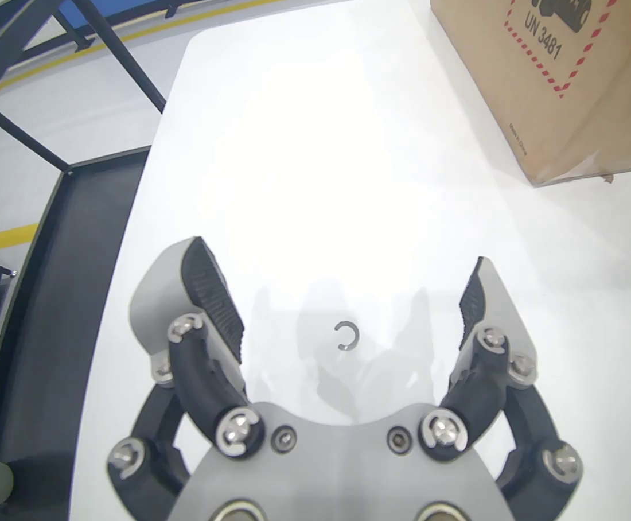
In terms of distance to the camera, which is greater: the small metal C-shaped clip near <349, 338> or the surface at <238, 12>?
surface at <238, 12>
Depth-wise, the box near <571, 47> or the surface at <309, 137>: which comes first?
box near <571, 47>
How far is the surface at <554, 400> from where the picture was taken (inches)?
5.8
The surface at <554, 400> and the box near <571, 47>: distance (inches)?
8.3
